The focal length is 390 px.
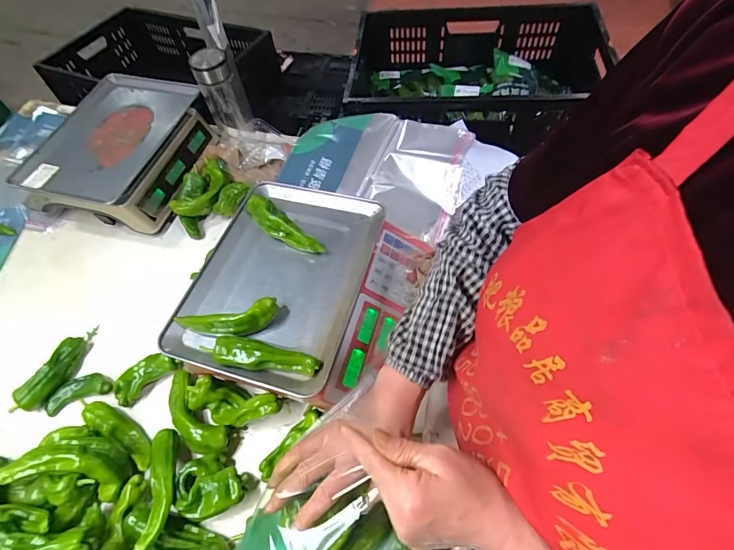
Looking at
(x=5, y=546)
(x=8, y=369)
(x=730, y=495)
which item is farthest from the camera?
(x=8, y=369)

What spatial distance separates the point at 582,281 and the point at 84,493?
0.666m

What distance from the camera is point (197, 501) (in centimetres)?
50.2

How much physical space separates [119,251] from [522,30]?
4.680 ft

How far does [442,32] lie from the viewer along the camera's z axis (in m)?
1.320

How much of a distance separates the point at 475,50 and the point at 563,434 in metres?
1.418

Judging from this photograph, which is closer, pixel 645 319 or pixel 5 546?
pixel 645 319

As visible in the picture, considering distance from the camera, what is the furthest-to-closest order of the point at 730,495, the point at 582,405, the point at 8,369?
1. the point at 8,369
2. the point at 582,405
3. the point at 730,495

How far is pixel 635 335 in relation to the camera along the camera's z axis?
0.733 feet

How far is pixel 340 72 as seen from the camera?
5.944 feet

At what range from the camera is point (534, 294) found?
29.1cm

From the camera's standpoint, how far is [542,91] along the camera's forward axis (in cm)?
128.4

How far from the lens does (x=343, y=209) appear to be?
66.7 centimetres

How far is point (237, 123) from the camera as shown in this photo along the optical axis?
37.86 inches

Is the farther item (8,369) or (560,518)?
(8,369)

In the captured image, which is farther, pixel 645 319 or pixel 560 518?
pixel 560 518

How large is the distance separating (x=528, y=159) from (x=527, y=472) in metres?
0.280

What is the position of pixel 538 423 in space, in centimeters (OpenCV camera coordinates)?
(12.1, 10.5, 27.8)

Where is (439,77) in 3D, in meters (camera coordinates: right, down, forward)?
(0.233, -0.633, 1.258)

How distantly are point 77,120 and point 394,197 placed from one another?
778mm

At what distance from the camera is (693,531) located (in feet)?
0.652

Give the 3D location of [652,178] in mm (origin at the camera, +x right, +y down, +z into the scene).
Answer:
(166, -56, 228)

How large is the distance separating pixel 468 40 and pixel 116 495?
59.66 inches
